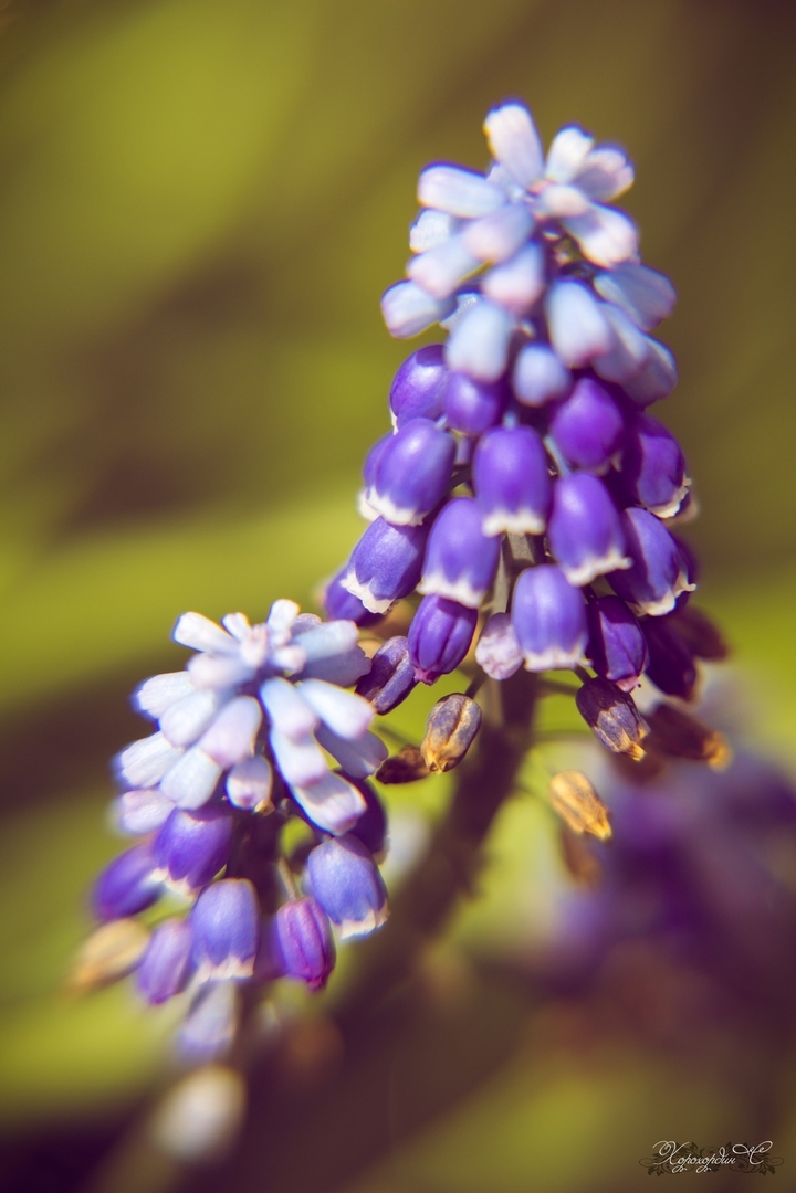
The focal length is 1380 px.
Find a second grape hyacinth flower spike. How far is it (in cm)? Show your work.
Pixel: (531, 434)
Opposite edges: (522, 105), (607, 745)
Size in pixels = √((607 − 522)² + (745 − 105)²) = 646 px
True size ≈ 3.0 cm
Depth = focal length × true size / size in pixels = 1380 × 3.0 / 646 = 6.4 cm
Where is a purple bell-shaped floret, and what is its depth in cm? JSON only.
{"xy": [585, 528], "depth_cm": 6.2}
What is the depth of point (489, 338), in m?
0.060
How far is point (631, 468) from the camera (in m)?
0.066
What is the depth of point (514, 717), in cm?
7.7
